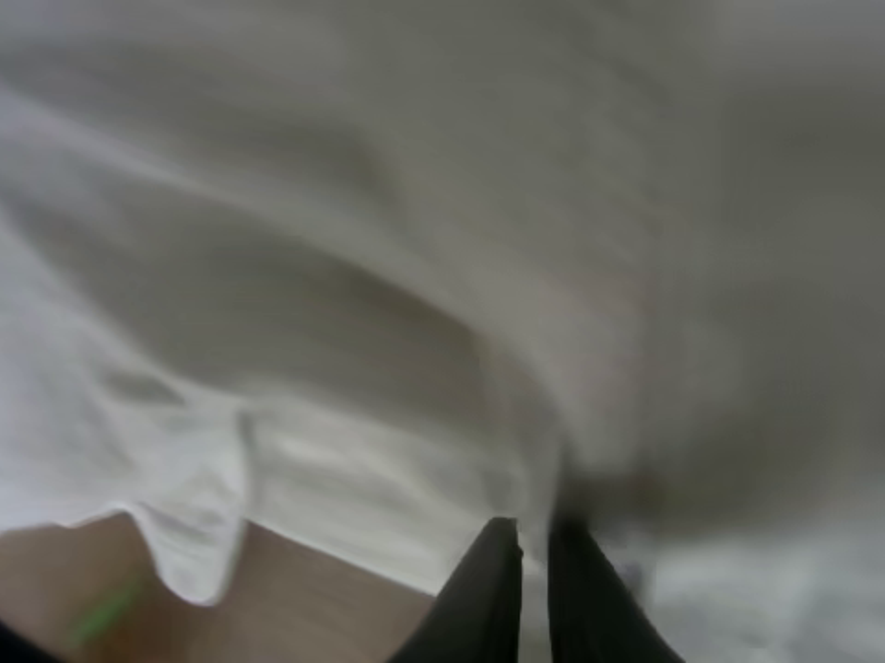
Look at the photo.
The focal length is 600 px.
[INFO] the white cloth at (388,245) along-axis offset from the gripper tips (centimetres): 1.8
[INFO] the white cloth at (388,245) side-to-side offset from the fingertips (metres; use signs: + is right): -0.022
